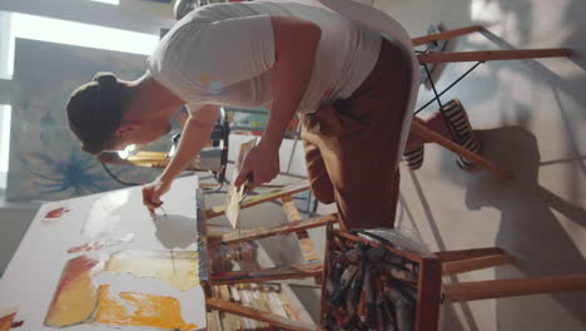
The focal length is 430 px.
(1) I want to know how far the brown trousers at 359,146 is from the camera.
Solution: 97.8 centimetres
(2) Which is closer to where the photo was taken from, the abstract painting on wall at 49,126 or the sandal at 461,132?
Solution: the sandal
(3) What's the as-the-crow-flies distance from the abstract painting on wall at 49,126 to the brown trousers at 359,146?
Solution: 200.9 centimetres
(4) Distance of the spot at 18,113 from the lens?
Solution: 227.8 centimetres
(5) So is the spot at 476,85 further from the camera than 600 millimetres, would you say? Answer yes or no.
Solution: yes
